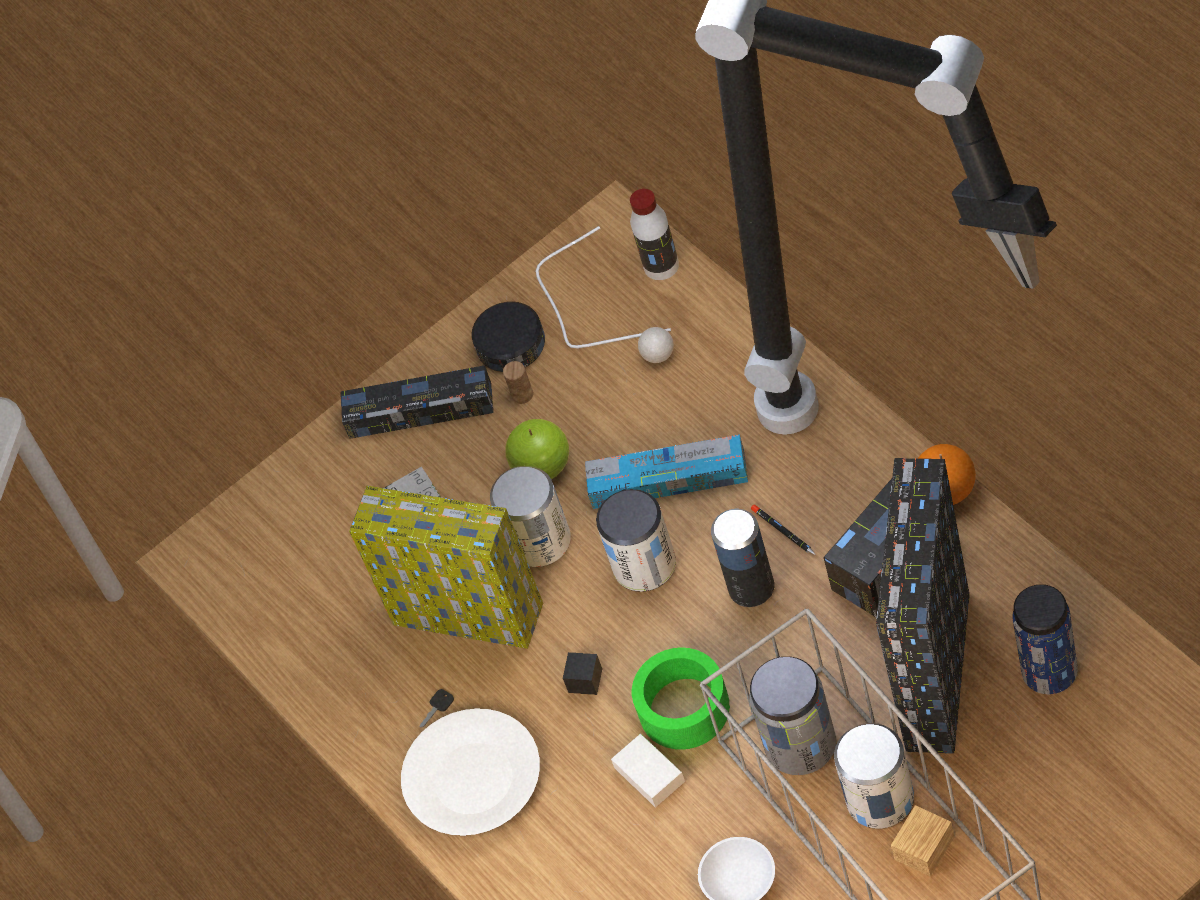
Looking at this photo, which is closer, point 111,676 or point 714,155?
point 111,676

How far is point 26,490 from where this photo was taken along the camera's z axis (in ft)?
15.947

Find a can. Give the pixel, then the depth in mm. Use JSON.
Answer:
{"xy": [874, 775], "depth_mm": 3502}

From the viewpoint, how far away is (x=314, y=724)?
379.3 centimetres

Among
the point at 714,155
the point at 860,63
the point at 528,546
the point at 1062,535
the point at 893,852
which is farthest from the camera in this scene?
the point at 714,155

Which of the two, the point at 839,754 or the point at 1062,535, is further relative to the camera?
the point at 1062,535

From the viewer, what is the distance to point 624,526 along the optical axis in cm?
372.9

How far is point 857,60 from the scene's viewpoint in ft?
10.908

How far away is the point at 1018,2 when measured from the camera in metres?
5.015

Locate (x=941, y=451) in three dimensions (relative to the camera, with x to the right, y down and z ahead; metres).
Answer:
(0.385, 0.002, 3.761)

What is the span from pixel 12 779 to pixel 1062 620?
1702 mm

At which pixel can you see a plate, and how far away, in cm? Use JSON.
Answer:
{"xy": [470, 771], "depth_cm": 371.7}

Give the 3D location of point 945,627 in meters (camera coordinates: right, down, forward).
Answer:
(0.365, 0.188, 3.528)

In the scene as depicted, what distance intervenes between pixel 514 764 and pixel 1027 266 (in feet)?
2.617

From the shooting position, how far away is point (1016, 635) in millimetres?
3567

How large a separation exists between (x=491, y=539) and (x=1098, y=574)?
1.136 metres

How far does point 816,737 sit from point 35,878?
137.9cm

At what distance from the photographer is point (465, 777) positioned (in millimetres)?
3714

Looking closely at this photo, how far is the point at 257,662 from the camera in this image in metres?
3.853
